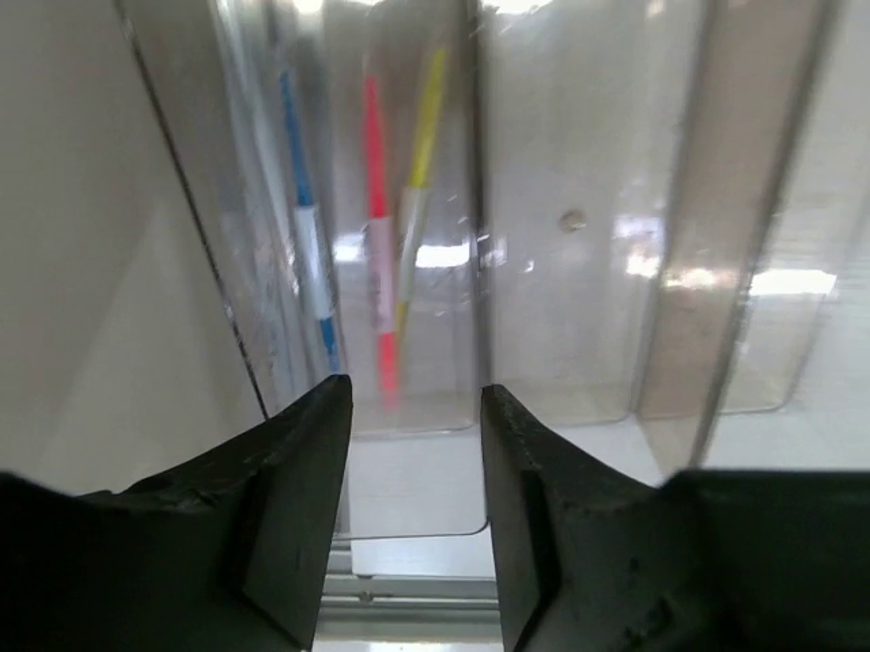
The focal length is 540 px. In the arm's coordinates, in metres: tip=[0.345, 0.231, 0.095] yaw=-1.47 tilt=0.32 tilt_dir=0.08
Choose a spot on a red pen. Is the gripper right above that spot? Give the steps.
Red pen: pixel (382, 247)
Going straight down, the gripper lands at: (420, 264)
Error right in the image ≈ -0.015 m
Error up in the image ≈ 0.008 m
Image right, in the arm's axes = (cos(yaw), sin(yaw)) = (cos(-1.47), sin(-1.47)) = (0.101, -0.995)
Image up, in the arm's axes = (-sin(yaw), cos(yaw)) = (0.995, 0.101)
Move = error right × image right + error up × image up = -0.015 × (0.101, -0.995) + 0.008 × (0.995, 0.101) = (0.006, 0.016) m
Target = tip + move = (0.345, 0.231) + (0.006, 0.016) = (0.351, 0.247) m
Distance to move = √(0.006² + 0.016²) = 0.017 m
Lined up (within 0.02 m)? 0.017 < 0.02, so yes
